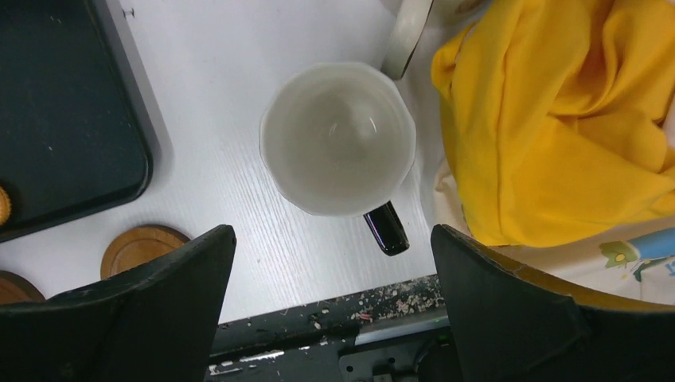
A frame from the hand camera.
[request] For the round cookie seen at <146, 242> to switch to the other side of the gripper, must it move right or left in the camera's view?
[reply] Right
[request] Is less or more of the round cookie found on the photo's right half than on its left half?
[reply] Less
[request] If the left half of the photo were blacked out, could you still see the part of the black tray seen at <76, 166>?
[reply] No
